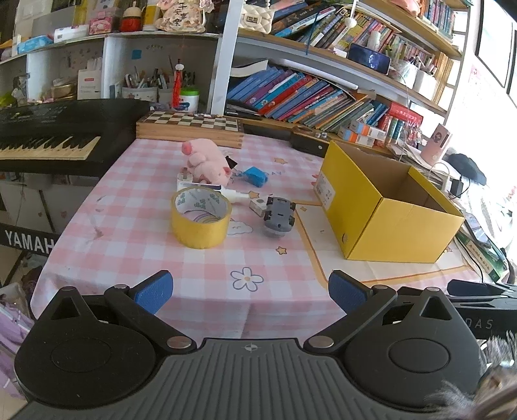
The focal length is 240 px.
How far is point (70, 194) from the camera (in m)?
0.859
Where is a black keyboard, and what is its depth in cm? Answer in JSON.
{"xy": [74, 137], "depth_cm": 47.6}
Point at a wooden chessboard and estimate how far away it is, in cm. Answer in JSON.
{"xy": [173, 126], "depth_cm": 55.8}
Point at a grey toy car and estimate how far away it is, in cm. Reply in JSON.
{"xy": [279, 217], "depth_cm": 33.4}
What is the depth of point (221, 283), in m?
0.274
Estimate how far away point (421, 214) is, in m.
0.296
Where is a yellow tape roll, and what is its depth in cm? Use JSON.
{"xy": [200, 210], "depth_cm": 37.6}
